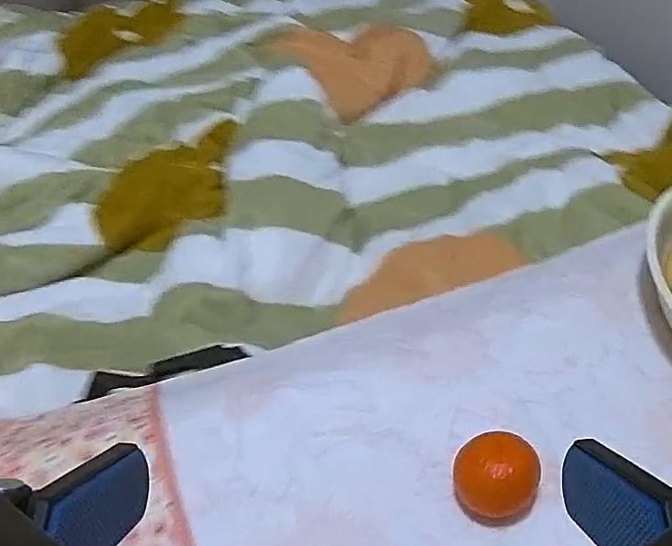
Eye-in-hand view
How much distance separates the camera from the small orange mandarin seen at (495,476)? Give it in metres.
0.262 m.
Is the surface at (416,415) farther from the camera than the surface at (228,8)?
No.
Along the viewing direction, how far away is the surface at (658,402)? Give it in metres.
0.316 m.
Tell me: the surface at (302,91) or the surface at (611,29), which is nearer the camera?
The surface at (302,91).
Is the surface at (202,422) nearer the camera than the surface at (620,211), or is it the reverse?
The surface at (202,422).
How far is it from the small orange mandarin seen at (495,476) over to the surface at (416,415)? Give it in metres.
0.061 m.
Distance between the surface at (620,211) and the surface at (202,422) please
Give it in metres.
0.473 m.
